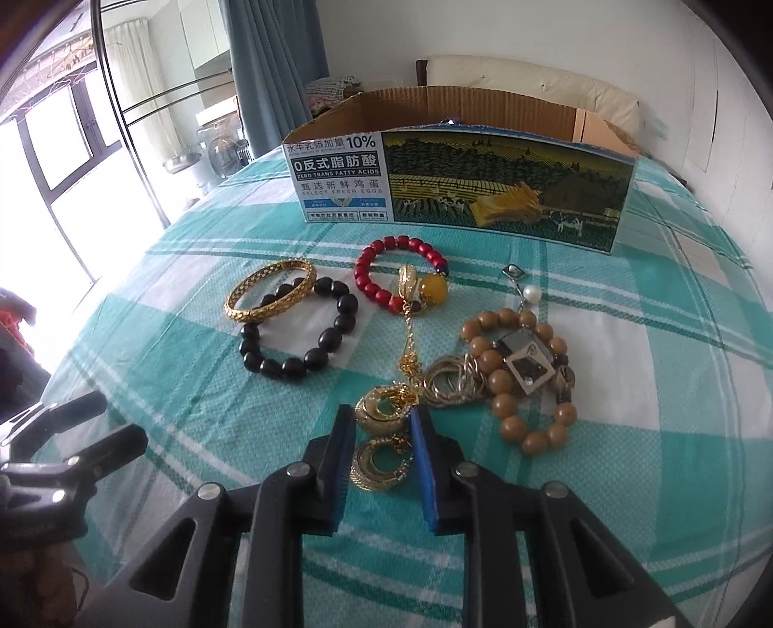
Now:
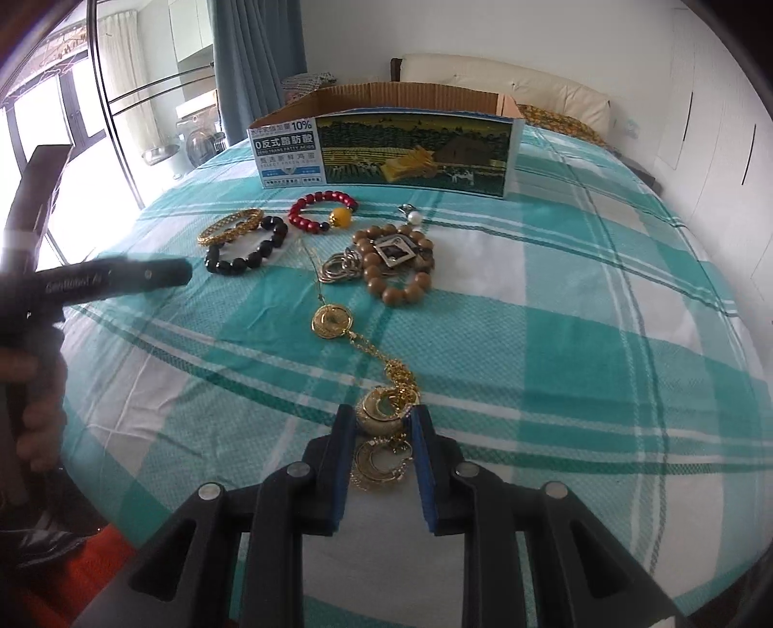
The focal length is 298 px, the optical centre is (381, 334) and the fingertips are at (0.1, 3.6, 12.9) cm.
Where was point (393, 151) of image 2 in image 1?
[489, 186]
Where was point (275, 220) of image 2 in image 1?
[337, 287]
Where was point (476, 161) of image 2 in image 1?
[589, 208]
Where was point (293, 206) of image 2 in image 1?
[357, 260]
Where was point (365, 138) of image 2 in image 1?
[452, 166]
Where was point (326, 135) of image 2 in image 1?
[396, 157]
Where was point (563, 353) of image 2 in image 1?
[686, 487]
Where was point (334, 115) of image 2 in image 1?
[408, 130]
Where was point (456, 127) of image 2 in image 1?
[572, 163]
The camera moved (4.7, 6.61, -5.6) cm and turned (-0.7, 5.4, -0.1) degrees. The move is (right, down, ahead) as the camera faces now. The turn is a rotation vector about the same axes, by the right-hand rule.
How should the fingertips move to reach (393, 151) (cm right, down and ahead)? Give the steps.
Same point in image 1: (489, 186)
Lens distortion: too large to triangulate
Estimated depth ≈ 24.1 cm
Right of the camera ≈ 1.2 cm
Down from the camera ≈ -17.2 cm
Offset = (right, down, depth) - fingertips = (1.2, -17.2, 24.1) - (0.1, 3.6, 12.9) = (1.1, -20.8, 11.2) cm
Would closing now pinch that exact spot? no
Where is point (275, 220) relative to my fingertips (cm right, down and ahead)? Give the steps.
Same point in image 1: (337, 287)
Lens distortion: too large to triangulate
Estimated depth ≈ 22.7 cm
Right of the camera ≈ -8.9 cm
Down from the camera ≈ -9.6 cm
Offset = (right, down, depth) - fingertips = (-8.9, -9.6, 22.7) - (0.1, 3.6, 12.9) = (-9.0, -13.2, 9.8) cm
Would closing now pinch that exact spot? no
